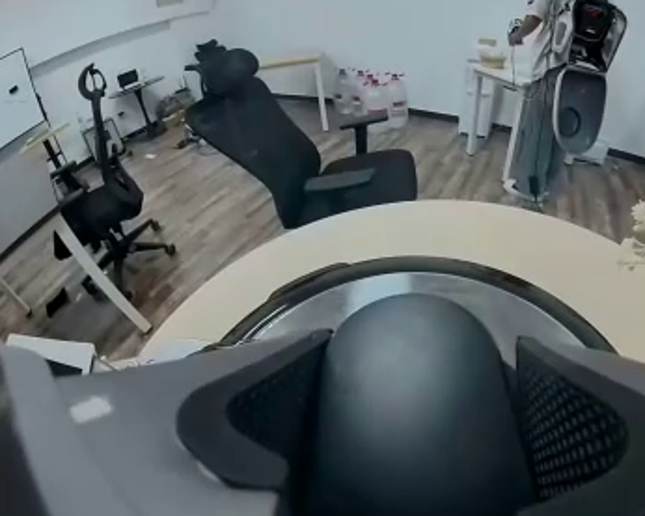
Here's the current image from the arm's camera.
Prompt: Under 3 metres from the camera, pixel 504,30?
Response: yes

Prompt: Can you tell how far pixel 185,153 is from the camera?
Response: 3.13 metres

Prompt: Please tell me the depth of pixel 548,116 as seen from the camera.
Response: 1.03 metres

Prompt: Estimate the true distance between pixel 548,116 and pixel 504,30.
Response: 1.35 metres

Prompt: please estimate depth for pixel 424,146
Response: 2.24 metres

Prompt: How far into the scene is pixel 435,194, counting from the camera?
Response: 1.75 metres

